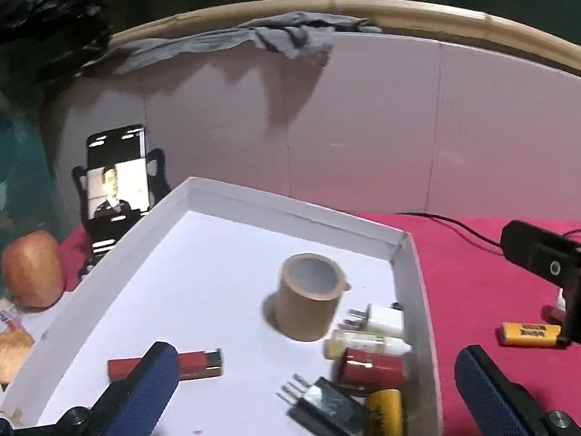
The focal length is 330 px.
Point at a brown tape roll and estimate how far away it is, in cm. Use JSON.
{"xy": [308, 295], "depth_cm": 22.9}
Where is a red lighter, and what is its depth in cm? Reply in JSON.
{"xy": [191, 363], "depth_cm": 19.9}
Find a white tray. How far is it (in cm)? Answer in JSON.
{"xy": [407, 314], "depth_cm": 28.2}
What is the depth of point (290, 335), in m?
0.25
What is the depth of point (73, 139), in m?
0.39
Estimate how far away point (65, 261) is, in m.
0.36
